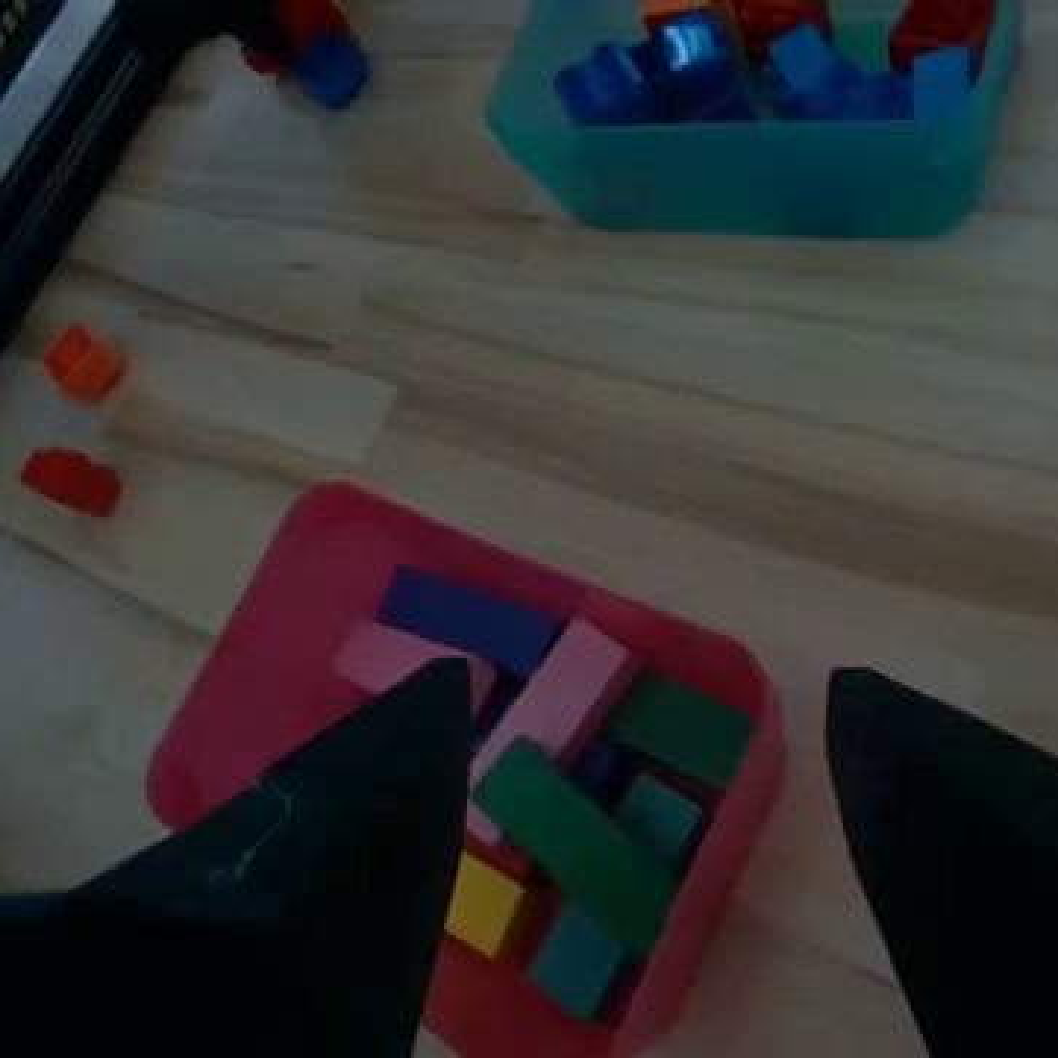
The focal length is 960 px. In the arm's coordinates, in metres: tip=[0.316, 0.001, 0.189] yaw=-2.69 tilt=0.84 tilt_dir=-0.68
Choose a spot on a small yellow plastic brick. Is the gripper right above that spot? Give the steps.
Small yellow plastic brick: pixel (486, 897)
Going straight down, the gripper lands at: (907, 832)
Offset right in the image ≈ -0.129 m
Offset up in the image ≈ -0.018 m
Image right, in the arm's axes = (cos(yaw), sin(yaw)) = (cos(-2.69), sin(-2.69)) = (-0.900, -0.436)
Image up, in the arm's axes = (-sin(yaw), cos(yaw)) = (0.436, -0.900)
Move = offset right · image right + offset up · image up = -0.129 · (-0.900, -0.436) + (-0.018) · (0.436, -0.900) = (0.108, 0.072) m
Target = tip + move = (0.316, 0.001) + (0.108, 0.072) = (0.424, 0.073) m
Distance to move = √(0.108² + 0.072²) = 0.130 m
Lined up (within 0.02 m)? 0.130 ≥ 0.02, so no
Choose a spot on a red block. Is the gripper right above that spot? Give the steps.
Red block: pixel (63, 474)
Going straight down, the gripper lands at: (907, 832)
Offset right in the image ≈ -0.369 m
Offset up in the image ≈ 0.174 m
Image right, in the arm's axes = (cos(yaw), sin(yaw)) = (cos(-2.69), sin(-2.69)) = (-0.900, -0.436)
Image up, in the arm's axes = (-sin(yaw), cos(yaw)) = (0.436, -0.900)
Move = offset right · image right + offset up · image up = -0.369 · (-0.900, -0.436) + 0.174 · (0.436, -0.900) = (0.408, 0.004) m
Target = tip + move = (0.316, 0.001) + (0.408, 0.004) = (0.724, 0.005) m
Distance to move = √(0.408² + 0.004²) = 0.408 m
Lined up (within 0.02 m)? 0.408 ≥ 0.02, so no
